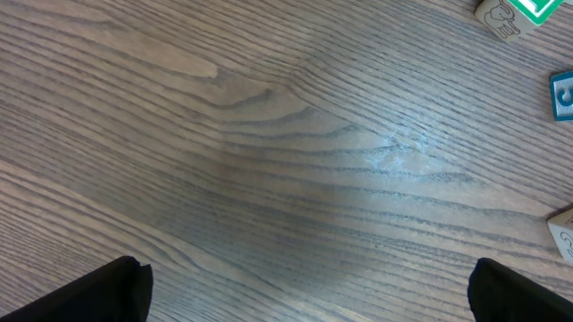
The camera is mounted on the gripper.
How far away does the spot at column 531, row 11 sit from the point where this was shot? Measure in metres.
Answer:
0.173
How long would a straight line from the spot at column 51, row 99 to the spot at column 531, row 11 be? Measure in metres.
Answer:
0.313
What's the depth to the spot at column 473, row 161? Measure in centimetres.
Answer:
21.0
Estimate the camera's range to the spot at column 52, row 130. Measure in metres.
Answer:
0.234
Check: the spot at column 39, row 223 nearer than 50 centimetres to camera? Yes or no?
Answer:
Yes
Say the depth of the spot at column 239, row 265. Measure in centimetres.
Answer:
22.7
